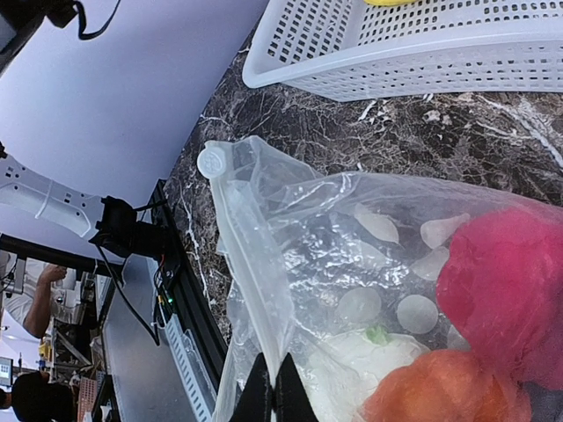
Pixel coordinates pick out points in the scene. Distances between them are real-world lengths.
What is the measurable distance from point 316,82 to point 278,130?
0.146 meters

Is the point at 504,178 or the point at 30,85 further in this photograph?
the point at 30,85

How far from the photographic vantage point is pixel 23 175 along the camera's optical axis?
334 millimetres

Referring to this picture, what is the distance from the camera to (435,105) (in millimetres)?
223

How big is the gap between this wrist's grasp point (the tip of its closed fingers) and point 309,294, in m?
0.128

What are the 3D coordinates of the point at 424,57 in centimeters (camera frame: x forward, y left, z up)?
(15.9, -9.6, 9.8)

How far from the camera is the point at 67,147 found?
540 millimetres

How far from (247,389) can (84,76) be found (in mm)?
646

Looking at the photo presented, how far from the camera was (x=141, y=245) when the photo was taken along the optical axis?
49.6 cm

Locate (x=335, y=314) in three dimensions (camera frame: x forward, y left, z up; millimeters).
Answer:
(209, -45, -75)

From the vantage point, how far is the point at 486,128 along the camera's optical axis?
18.5 cm

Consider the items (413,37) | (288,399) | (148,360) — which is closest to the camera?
(288,399)

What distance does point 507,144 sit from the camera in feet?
0.558

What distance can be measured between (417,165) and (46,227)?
2.571ft

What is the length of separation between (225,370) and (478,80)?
37.5 cm

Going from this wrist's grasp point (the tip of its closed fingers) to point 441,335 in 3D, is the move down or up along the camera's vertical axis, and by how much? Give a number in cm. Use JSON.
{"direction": "down", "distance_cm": 2.9}

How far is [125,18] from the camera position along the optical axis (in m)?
0.472

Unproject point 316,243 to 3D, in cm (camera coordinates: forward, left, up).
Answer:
(22.3, -3.2, -2.4)

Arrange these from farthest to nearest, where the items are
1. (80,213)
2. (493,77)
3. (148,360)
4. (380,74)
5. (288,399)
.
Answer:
(148,360) > (80,213) > (380,74) > (493,77) > (288,399)

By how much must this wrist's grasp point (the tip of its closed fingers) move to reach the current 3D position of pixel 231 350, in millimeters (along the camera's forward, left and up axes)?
(209, 46, -99)

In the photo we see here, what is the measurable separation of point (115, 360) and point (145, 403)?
0.799 feet

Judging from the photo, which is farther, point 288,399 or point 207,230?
point 207,230

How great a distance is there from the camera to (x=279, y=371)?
8.1 cm

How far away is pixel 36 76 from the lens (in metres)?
0.432

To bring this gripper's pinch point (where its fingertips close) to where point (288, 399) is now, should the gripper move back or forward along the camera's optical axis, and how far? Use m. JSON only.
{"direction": "back", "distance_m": 0.029}

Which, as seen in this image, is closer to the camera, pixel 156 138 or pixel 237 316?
pixel 237 316

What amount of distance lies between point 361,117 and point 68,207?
1.400 feet
